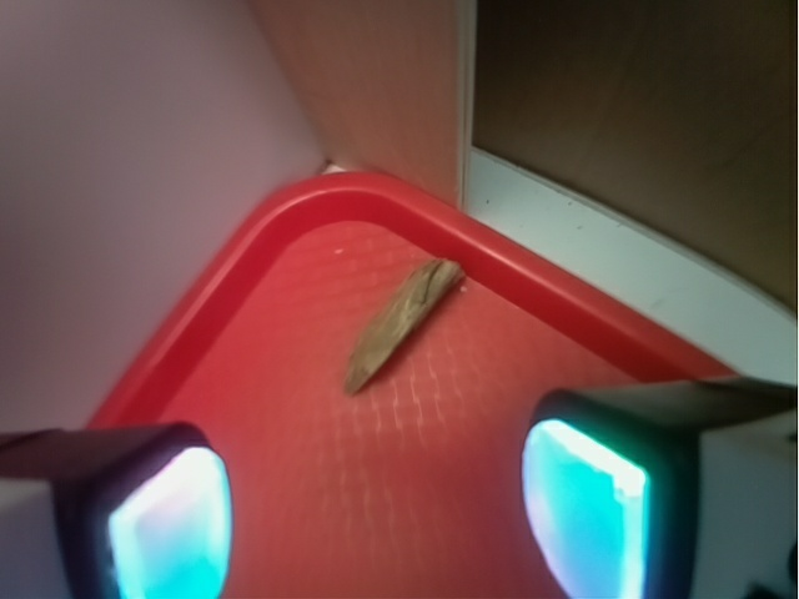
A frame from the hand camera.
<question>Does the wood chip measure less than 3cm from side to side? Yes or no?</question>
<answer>Yes</answer>
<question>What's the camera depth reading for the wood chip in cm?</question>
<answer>15.7cm</answer>
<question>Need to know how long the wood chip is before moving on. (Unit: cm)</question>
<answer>6.0cm</answer>
